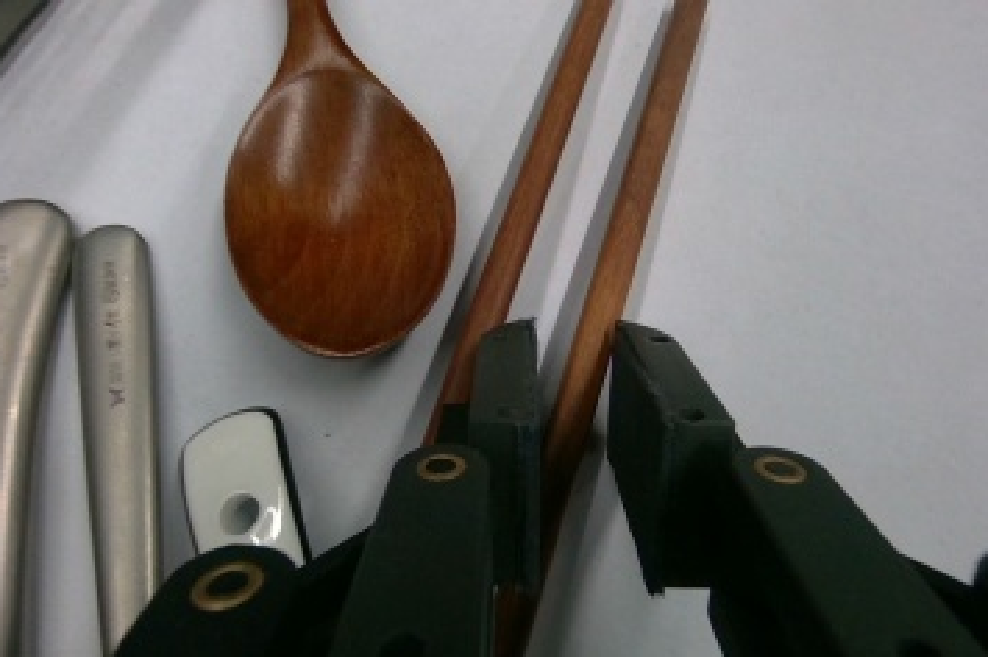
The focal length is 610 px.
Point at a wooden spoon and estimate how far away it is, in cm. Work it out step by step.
Position in the image: (338, 182)
Edges: (236, 146), (453, 227)
Size in the image = sqrt((453 - 236)^2 + (227 - 146)^2) = 232 px
Physical size ≈ 4.5 cm
Depth = focal length * physical size / size in the image = 610 * 4.5 / 232 = 11.8 cm
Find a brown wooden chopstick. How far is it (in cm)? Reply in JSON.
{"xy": [580, 388], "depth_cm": 9.7}
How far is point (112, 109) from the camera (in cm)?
13.1
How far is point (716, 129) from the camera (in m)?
0.14
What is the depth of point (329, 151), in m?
0.11
